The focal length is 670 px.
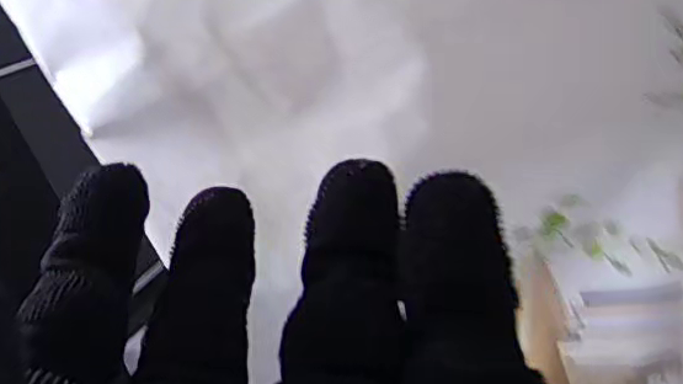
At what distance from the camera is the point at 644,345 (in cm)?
76.5

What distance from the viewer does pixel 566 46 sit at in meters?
0.64

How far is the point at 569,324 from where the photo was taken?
0.79 m

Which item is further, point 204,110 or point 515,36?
point 204,110

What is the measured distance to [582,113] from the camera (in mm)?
676

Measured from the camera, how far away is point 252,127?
0.73 m

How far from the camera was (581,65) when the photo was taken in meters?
0.65

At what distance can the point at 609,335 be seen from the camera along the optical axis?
77.4 centimetres

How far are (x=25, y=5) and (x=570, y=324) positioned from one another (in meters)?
0.68

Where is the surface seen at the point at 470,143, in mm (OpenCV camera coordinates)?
(116, -48, 697)

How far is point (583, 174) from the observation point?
2.335 ft

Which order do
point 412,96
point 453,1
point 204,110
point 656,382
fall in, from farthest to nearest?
point 656,382 > point 204,110 > point 412,96 > point 453,1

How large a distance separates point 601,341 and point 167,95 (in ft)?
1.65

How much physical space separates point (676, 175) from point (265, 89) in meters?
0.37

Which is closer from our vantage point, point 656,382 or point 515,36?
point 515,36

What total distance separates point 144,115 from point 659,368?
0.57m

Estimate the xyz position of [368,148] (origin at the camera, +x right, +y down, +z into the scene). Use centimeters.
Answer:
(2.3, -4.5, 70.9)

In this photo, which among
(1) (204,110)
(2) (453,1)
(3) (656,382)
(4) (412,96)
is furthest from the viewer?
(3) (656,382)

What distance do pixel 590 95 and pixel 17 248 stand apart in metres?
2.30

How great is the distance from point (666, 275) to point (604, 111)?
0.17 metres

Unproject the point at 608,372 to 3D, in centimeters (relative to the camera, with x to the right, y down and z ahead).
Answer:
(25.4, 17.6, 79.1)

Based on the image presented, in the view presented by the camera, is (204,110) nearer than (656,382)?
Yes

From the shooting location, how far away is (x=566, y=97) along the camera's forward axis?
668 mm
